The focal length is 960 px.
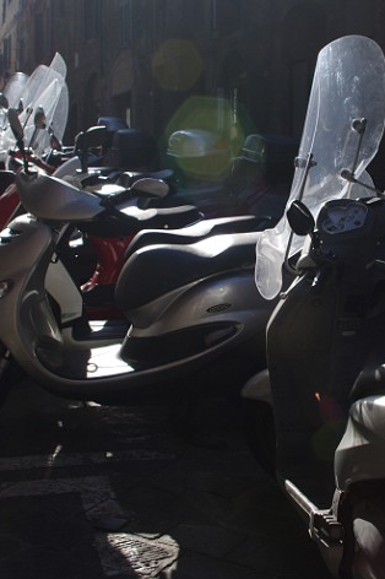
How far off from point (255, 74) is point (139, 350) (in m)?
14.4

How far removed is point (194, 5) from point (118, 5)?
6.51 meters

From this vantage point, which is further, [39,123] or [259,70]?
[259,70]

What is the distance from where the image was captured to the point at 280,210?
526 cm

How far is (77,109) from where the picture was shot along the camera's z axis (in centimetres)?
3155

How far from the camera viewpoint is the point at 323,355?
3.01m

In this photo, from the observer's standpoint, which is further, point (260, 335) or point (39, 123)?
point (39, 123)

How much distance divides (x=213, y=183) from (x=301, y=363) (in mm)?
4692

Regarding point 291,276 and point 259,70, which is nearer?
point 291,276

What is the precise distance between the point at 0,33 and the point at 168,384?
4711cm

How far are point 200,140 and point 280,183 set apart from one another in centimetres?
168

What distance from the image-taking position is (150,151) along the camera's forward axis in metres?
11.4

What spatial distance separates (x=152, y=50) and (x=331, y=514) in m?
22.4

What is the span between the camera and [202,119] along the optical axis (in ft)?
68.8

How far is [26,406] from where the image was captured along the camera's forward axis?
5.12 meters

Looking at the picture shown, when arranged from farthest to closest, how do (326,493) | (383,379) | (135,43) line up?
(135,43), (326,493), (383,379)

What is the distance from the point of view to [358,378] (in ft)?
8.37

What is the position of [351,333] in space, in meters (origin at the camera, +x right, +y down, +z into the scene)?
(0.51, 0.14, 3.03)

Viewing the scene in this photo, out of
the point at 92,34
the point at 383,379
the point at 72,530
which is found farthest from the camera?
the point at 92,34

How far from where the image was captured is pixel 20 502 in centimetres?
370

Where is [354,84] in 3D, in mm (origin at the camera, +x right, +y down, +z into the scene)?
(515, -652, 2990)

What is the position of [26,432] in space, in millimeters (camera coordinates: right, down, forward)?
(-783, 675, 4638)

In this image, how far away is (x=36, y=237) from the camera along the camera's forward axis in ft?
14.8
